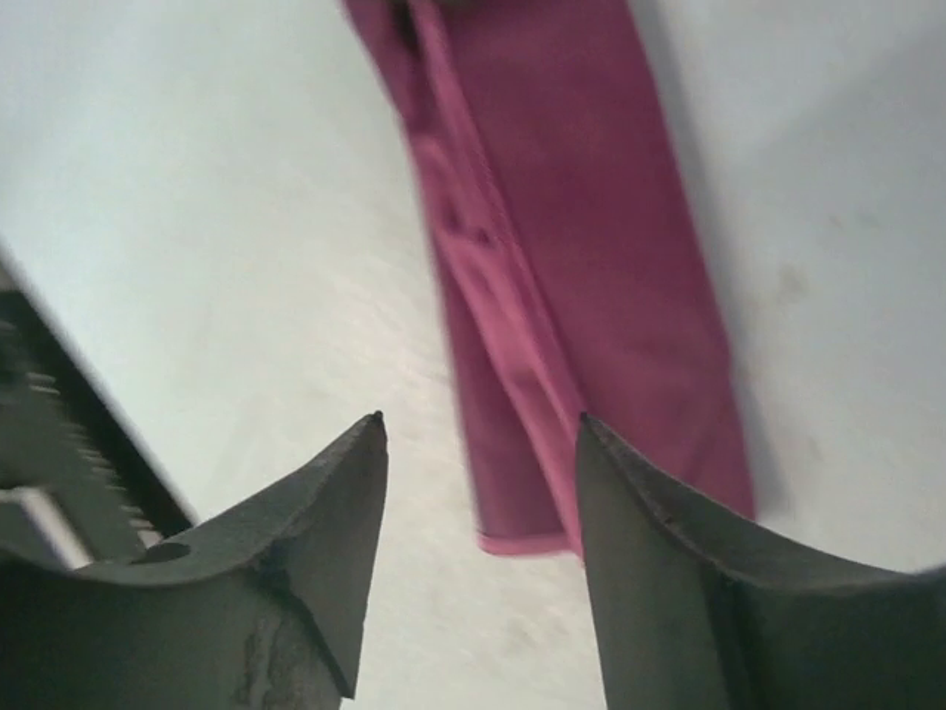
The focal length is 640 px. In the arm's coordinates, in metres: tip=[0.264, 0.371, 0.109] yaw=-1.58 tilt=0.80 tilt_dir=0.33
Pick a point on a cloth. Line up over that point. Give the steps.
Cloth: pixel (583, 314)
Where the gripper would land: (554, 372)
Gap right in the picture ≈ 0.009 m
Gap up in the picture ≈ 0.020 m
Picture right, in the arm's axes = (cos(yaw), sin(yaw)) = (cos(-1.58), sin(-1.58)) = (-0.009, -1.000)
Picture up, in the arm's axes = (-sin(yaw), cos(yaw)) = (1.000, -0.009)
Move = gap right × picture right + gap up × picture up = 0.009 × (-0.009, -1.000) + 0.020 × (1.000, -0.009) = (0.020, -0.009) m
Target = tip + move = (0.264, 0.371) + (0.020, -0.009) = (0.284, 0.362) m
Distance to move = √(0.020² + (-0.009)²) = 0.022 m
Lined up before the move (within 0.02 m)? 0.022 ≥ 0.02, so no
